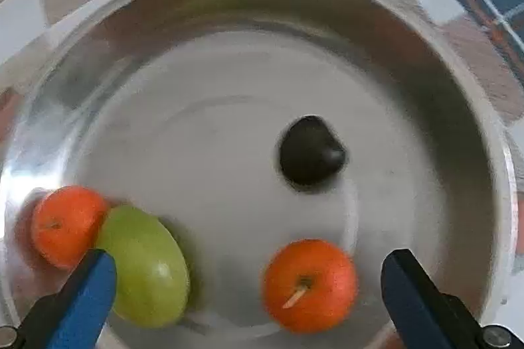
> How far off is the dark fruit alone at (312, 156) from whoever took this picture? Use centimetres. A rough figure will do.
16 centimetres
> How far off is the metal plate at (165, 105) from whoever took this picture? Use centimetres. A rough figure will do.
20 centimetres
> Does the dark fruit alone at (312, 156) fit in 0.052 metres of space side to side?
yes
